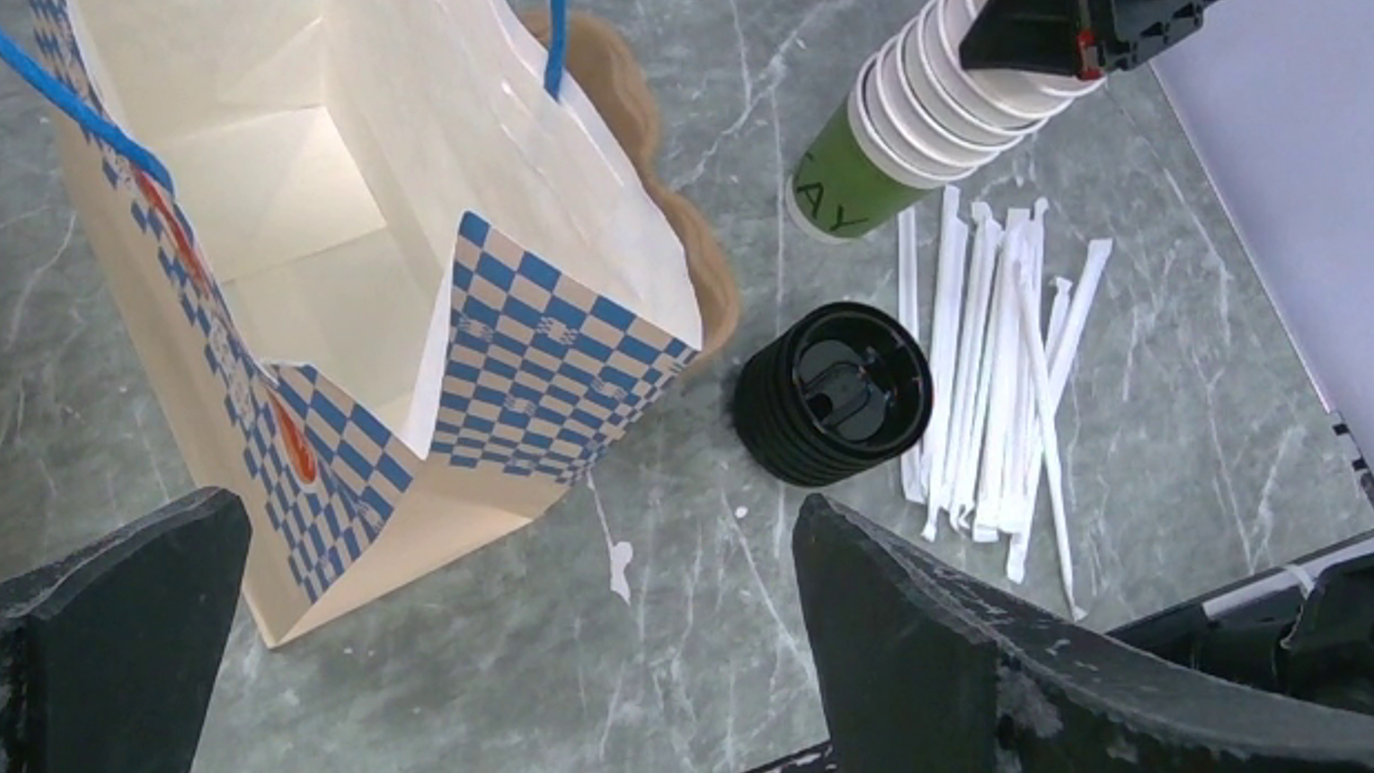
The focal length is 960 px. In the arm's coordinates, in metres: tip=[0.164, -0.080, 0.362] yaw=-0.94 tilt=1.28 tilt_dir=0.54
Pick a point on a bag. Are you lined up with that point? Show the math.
Bag: at (265, 7)
Spot straight below the gripper: (325, 685)
Error right in the picture ≈ -0.066 m
Error up in the picture ≈ 0.288 m
Picture right, in the arm's axes = (cos(yaw), sin(yaw)) = (cos(-0.94), sin(-0.94)) = (0.590, -0.808)
Picture up, in the arm's axes = (-sin(yaw), cos(yaw)) = (0.808, 0.590)
Move = error right × picture right + error up × picture up = -0.066 × (0.590, -0.808) + 0.288 × (0.808, 0.590) = (0.194, 0.223) m
New position = tip + move = (0.164, -0.080) + (0.194, 0.223) = (0.358, 0.143) m
Distance to move = √(0.194² + 0.223²) = 0.296 m
Lined up (within 0.02 m)? 0.296 ≥ 0.02, so no
